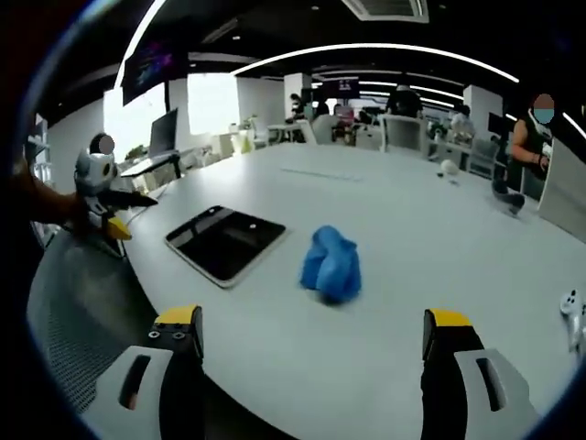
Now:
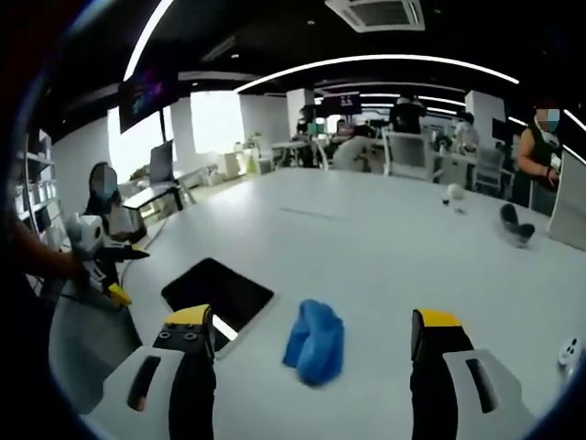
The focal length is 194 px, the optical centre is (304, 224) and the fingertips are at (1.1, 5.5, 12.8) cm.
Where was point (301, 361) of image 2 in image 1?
[321, 278]
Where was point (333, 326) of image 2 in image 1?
[349, 248]
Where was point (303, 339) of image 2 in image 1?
[319, 262]
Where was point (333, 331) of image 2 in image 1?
[350, 252]
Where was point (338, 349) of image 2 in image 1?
[355, 272]
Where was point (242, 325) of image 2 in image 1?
[253, 255]
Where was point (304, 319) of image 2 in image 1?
[319, 244]
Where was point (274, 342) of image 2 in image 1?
[288, 267]
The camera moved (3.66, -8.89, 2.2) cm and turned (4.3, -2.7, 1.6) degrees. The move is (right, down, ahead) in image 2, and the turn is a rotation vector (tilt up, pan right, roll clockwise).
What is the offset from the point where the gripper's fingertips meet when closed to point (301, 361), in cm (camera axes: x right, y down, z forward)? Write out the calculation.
Match in image 1: (321, 278)
Lens distortion: too large to triangulate
Depth by eye ≈ 19.2 cm
Right of the camera ≈ -0.4 cm
Down from the camera ≈ 16.5 cm
From the fingertips = (right, down, depth) - fingertips = (-0.4, 16.5, 19.2) - (1.1, 5.5, 12.8) = (-1.5, 11.0, 6.4) cm
Would closing now pinch that exact spot? no
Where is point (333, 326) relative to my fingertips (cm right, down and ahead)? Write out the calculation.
Match in image 1: (349, 248)
Lens distortion: too large to triangulate
Depth by eye ≈ 23.6 cm
Right of the camera ≈ 3.8 cm
Down from the camera ≈ 13.9 cm
From the fingertips = (right, down, depth) - fingertips = (3.8, 13.9, 23.6) - (1.1, 5.5, 12.8) = (2.7, 8.4, 10.8) cm
Would closing now pinch that exact spot? no
